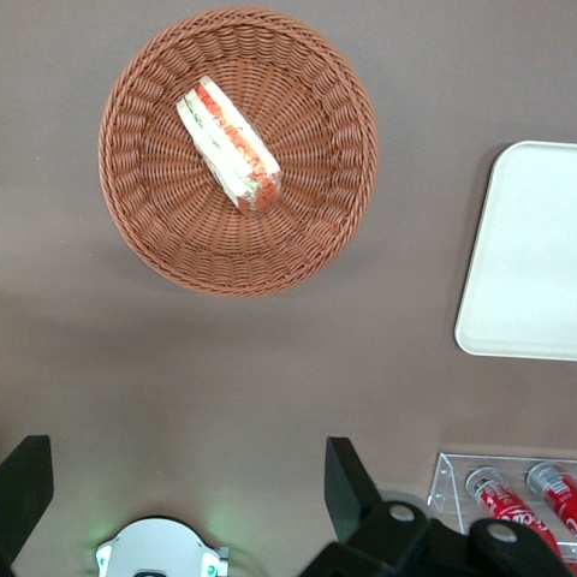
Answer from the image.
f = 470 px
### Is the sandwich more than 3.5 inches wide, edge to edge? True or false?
false

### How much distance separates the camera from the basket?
21.6 inches

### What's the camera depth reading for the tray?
22.5 inches

